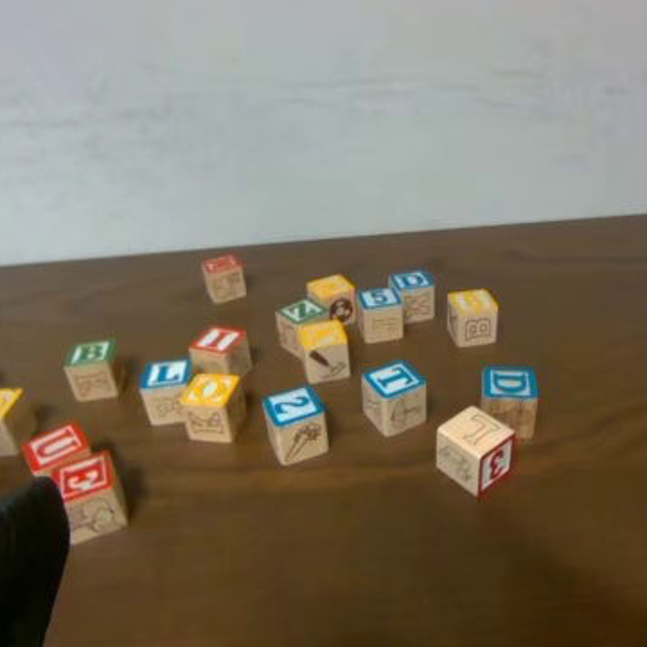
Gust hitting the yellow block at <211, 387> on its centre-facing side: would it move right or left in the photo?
left
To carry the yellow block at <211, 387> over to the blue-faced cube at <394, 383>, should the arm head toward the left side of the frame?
no
